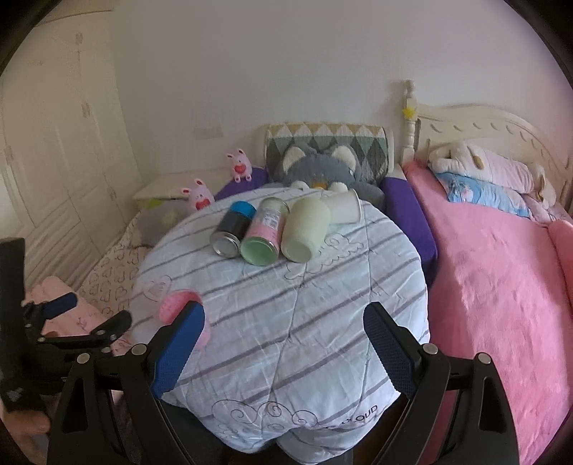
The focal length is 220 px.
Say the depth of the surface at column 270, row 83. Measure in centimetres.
about 105.8 cm

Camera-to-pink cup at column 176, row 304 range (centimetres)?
about 25.7 cm

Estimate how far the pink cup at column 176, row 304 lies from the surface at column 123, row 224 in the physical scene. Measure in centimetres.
about 199.3 cm

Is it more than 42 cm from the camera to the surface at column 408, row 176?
yes

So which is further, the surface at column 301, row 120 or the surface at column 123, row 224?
the surface at column 123, row 224

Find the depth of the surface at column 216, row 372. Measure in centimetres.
about 23.8 cm

